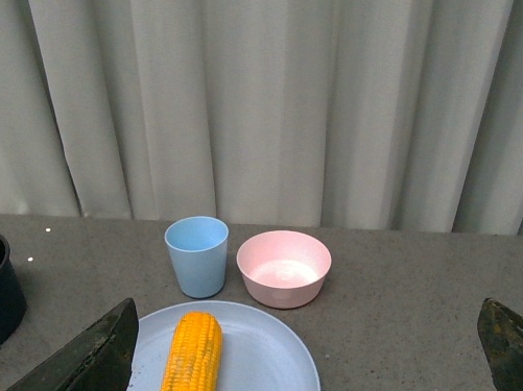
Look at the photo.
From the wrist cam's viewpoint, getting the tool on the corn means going down.
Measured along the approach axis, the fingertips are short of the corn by seventeen centimetres.
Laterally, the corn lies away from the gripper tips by eight centimetres to the left.
